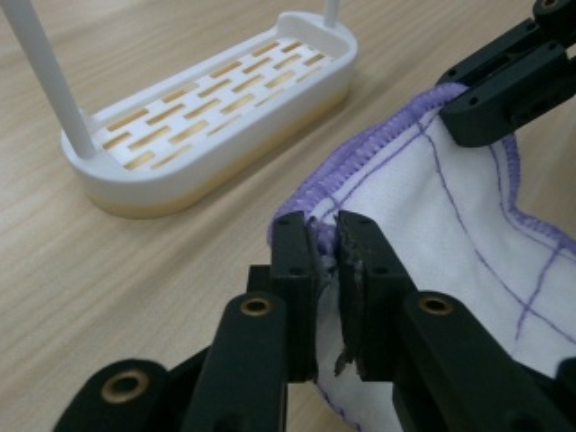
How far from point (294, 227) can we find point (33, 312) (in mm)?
112

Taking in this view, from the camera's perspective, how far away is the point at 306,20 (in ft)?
0.752

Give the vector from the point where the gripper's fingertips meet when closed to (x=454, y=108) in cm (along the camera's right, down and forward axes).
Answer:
(4.1, -4.0, 0.9)

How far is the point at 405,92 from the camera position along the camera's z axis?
23.6 cm

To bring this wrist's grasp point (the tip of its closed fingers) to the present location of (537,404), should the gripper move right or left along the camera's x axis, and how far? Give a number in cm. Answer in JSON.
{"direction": "right", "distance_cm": 2.0}

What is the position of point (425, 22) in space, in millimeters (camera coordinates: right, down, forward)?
(103, -145, 290)

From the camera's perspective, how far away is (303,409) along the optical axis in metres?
0.128

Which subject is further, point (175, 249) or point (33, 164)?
point (33, 164)

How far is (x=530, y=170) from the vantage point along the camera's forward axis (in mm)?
203

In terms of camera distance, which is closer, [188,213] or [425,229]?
[425,229]

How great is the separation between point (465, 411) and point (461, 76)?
4.69 inches

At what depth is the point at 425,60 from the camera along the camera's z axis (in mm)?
260

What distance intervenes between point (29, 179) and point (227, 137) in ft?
0.312

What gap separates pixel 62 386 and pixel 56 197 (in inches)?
3.32

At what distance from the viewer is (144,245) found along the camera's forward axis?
0.161 meters

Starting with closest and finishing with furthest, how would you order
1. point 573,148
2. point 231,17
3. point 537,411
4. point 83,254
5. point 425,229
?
point 537,411
point 425,229
point 83,254
point 573,148
point 231,17

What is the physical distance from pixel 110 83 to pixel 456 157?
0.192 m

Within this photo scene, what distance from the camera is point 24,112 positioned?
205mm

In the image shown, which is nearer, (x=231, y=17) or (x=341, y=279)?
(x=341, y=279)

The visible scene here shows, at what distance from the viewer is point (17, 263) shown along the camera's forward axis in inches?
6.00

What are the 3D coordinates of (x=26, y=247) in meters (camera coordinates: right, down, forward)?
(-0.106, 0.013, 0.157)

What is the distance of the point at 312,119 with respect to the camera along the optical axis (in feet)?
0.692

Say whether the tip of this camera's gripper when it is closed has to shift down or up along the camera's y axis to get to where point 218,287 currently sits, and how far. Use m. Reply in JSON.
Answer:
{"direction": "down", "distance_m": 0.021}

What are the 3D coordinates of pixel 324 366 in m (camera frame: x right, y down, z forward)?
(0.008, 0.034, 0.087)

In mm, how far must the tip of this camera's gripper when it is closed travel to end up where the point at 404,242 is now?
23

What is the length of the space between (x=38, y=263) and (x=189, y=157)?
0.073 m

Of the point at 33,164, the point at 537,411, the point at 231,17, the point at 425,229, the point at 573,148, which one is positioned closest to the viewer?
the point at 537,411
